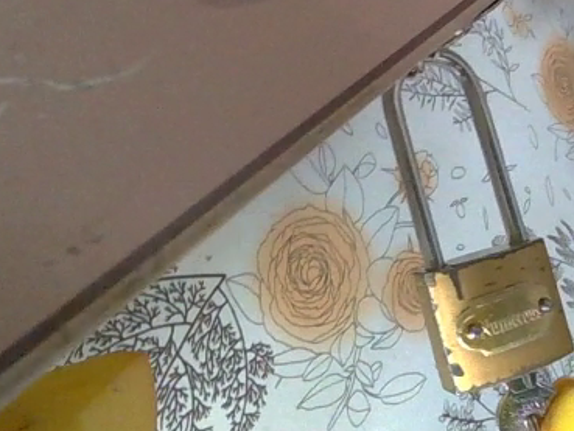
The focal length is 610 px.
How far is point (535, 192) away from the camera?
0.258 metres

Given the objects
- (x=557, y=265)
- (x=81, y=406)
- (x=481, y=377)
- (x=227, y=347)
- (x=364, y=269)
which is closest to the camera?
(x=81, y=406)

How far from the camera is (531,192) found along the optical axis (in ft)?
0.842

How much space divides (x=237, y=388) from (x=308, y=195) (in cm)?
5.9

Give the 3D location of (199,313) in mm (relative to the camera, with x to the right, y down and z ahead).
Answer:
(-22, 25, 164)

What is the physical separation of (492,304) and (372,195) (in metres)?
0.075

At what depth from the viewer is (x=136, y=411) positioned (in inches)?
3.71

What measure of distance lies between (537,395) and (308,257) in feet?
0.248

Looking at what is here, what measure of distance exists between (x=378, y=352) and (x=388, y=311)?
0.044ft

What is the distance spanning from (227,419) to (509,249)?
0.084 metres

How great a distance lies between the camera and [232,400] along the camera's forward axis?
0.548 feet

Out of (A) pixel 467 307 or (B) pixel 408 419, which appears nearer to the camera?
(A) pixel 467 307

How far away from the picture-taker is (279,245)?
0.180 m

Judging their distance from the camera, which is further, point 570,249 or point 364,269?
point 570,249

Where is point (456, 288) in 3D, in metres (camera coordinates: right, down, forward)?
(0.038, 0.016, 0.137)

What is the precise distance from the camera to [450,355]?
136mm

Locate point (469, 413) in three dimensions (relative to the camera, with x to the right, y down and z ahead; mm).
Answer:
(65, 70, 219)

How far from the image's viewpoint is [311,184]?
190 mm

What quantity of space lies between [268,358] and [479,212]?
10.8 centimetres

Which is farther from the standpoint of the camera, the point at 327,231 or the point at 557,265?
the point at 557,265

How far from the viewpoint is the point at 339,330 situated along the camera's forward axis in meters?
0.190

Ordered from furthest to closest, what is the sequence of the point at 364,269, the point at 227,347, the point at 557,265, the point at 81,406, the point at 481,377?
the point at 557,265
the point at 364,269
the point at 227,347
the point at 481,377
the point at 81,406

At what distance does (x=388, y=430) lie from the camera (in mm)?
196
